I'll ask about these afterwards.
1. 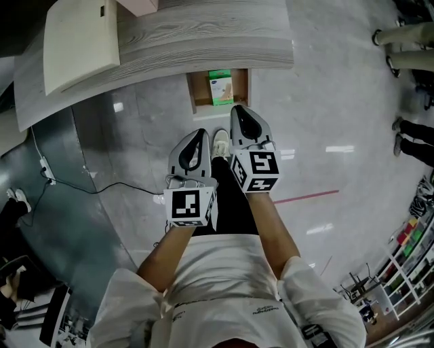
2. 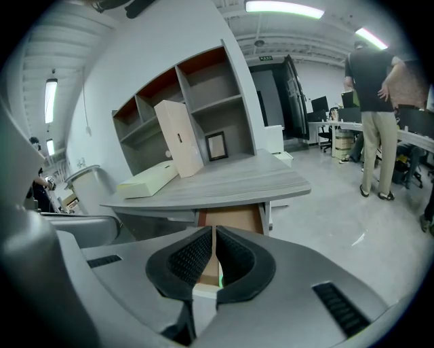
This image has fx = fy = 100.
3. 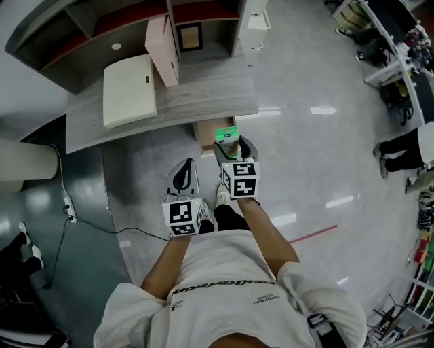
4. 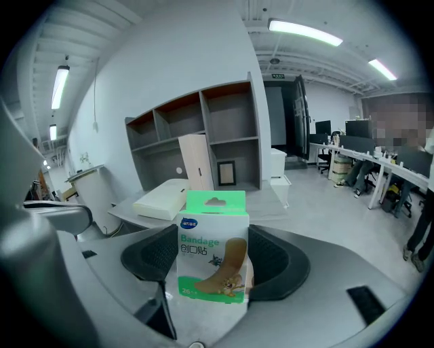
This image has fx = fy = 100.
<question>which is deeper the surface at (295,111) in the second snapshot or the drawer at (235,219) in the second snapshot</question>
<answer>the surface at (295,111) in the second snapshot</answer>
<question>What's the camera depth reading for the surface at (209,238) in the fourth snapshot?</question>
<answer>8.3 cm</answer>
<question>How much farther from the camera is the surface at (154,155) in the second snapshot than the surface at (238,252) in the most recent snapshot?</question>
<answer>63.8 cm</answer>
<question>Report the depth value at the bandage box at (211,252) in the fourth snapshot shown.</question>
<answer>8.0 cm</answer>
